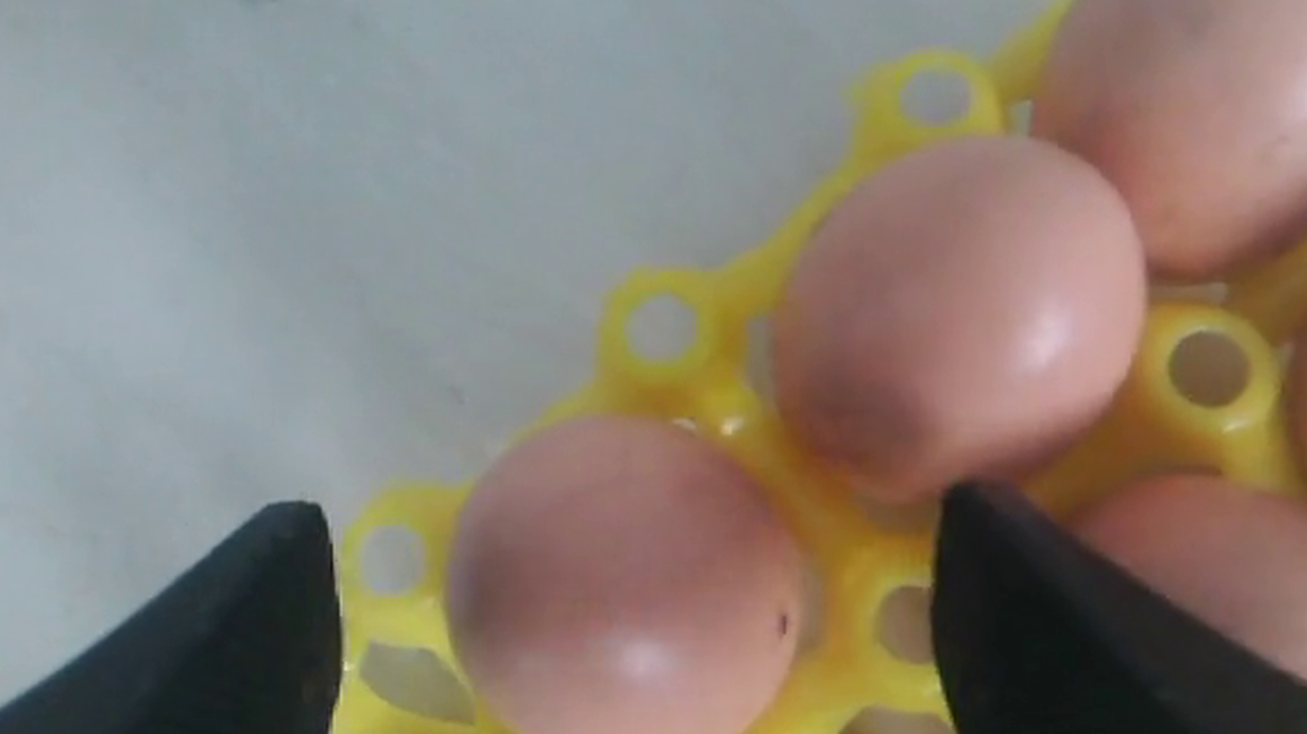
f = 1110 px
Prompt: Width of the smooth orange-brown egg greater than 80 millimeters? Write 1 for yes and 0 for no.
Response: 0

